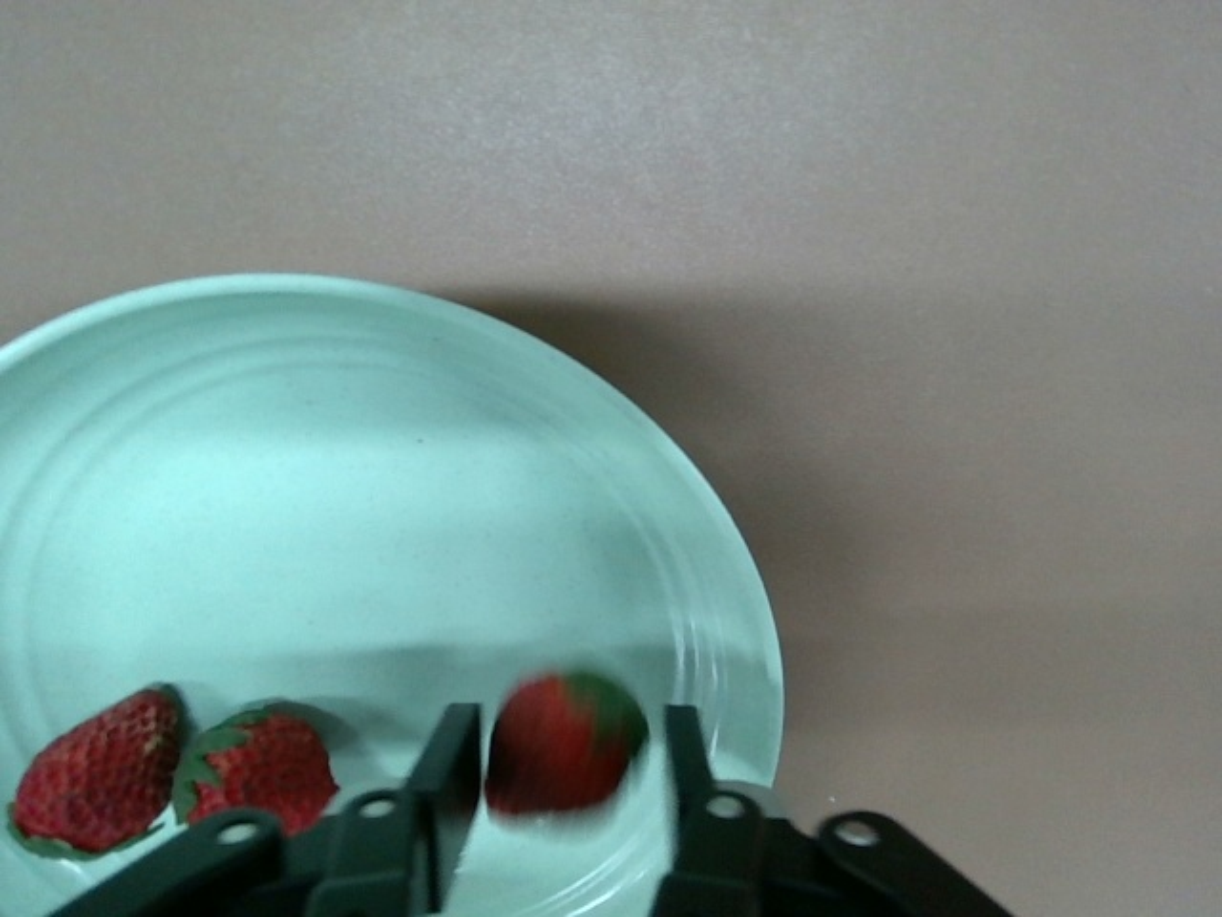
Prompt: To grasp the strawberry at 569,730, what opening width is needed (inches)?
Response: 1.3in

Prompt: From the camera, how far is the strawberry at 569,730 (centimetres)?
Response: 15.0cm

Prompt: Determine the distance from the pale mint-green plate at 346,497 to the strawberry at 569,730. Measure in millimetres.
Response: 73mm

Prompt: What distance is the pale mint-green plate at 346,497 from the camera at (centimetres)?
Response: 17.0cm

